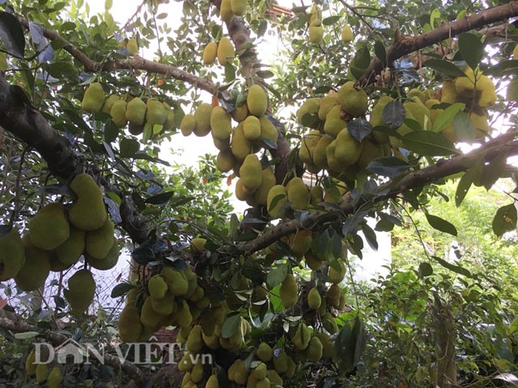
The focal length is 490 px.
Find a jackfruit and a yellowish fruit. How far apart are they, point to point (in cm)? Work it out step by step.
Jackfruit: pixel (32, 267), depth ~ 269.0 cm
Yellowish fruit: pixel (87, 204), depth ~ 277.8 cm
Difference across the image ~ 43.7 cm
Depth difference = 277.8 - 269.0 = 8.8 cm
Total distance = sqrt(difference across the image**2 + depth difference**2) = sqrt(43.7**2 + 8.8**2) = 44.6 cm
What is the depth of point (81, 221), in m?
2.75
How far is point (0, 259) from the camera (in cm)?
251.6
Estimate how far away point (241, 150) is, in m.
4.02
